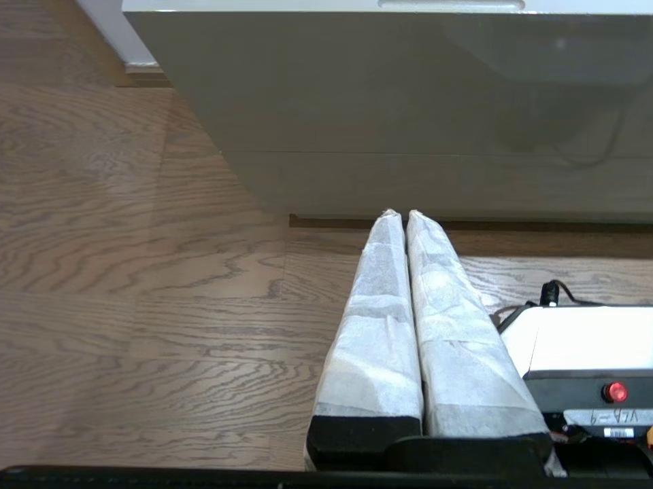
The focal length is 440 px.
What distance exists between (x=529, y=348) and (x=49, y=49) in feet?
4.558

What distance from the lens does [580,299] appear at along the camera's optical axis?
2.747ft

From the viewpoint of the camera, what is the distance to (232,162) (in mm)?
680

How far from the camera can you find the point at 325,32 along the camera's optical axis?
0.398 meters

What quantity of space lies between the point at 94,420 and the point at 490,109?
0.969m

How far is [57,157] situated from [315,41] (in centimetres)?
98.7

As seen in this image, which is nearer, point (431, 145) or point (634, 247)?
point (431, 145)

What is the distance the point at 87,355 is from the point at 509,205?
0.934m

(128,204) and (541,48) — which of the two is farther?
(128,204)

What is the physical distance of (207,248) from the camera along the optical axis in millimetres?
1012

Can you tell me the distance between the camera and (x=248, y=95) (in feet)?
1.652

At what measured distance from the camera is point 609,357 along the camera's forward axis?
1.900 ft

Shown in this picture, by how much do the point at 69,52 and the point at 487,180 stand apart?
116.4 centimetres

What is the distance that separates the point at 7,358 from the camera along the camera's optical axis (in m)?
1.047

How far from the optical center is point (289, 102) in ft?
1.685

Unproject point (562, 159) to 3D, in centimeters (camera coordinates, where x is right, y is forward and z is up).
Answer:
(33.3, 59.3, 11.9)

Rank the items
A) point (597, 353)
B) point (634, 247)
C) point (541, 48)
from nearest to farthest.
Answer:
point (541, 48) < point (597, 353) < point (634, 247)

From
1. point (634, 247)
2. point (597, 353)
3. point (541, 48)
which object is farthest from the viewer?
point (634, 247)

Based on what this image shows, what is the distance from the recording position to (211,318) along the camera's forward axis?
963 millimetres

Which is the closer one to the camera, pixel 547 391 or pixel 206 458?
pixel 547 391

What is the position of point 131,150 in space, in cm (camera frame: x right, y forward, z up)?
(-47.2, 111.8, 22.9)

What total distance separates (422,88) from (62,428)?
0.990 metres

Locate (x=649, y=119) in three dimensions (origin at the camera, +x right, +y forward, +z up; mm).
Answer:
(376, 479, 146)
